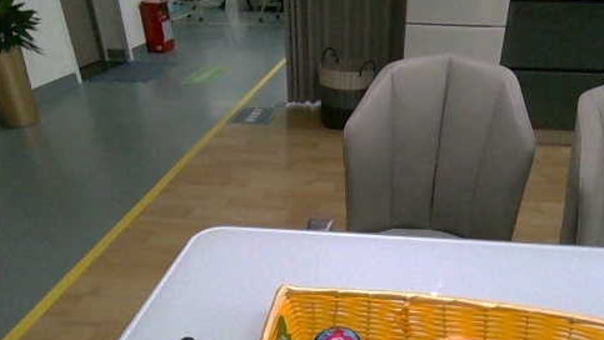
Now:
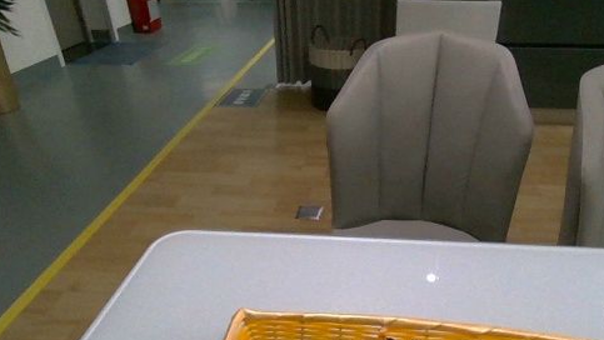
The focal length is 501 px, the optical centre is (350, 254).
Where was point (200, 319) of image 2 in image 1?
[239, 301]
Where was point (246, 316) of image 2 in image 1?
[288, 291]
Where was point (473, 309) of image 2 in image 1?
[482, 296]
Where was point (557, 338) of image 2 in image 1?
[556, 312]
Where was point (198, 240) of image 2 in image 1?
[232, 236]
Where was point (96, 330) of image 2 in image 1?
[148, 309]
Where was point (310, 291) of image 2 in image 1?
[336, 280]
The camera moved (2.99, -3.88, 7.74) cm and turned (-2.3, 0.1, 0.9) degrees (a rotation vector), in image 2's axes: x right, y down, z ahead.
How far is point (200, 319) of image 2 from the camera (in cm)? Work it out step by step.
Same point in image 1: (239, 301)
Lens distortion: small
Without the rotation = (239, 301) rotated by (2.3, -0.1, -0.9) degrees = (239, 283)
Disparity in x = 239 - 200 = 39 px
Pixels from centre = 239 - 350 = -111 px
Depth = (focal length * move right - pixels from centre * move ahead) / disparity = (501 * 2.99 - (-111) * 7.74) / 39 = (1497.99 - (-859.14)) / 39 = 2357.13 / 39 = 60.4 cm
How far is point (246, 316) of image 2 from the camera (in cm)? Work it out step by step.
Same point in image 1: (288, 291)
Lens distortion: small
Without the rotation = (288, 291) rotated by (2.3, -0.1, -0.9) degrees = (288, 272)
Disparity in y = 272 - 316 = -44 px
Pixels from centre = 272 - 254 = 18 px
Depth = (focal length * move down - pixels from centre * move ahead) / disparity = (501 * (-3.88) - 18 * 7.74) / (-44) = (-1943.88 - 139.32) / (-44) = -2083.2 / (-44) = 47.3 cm
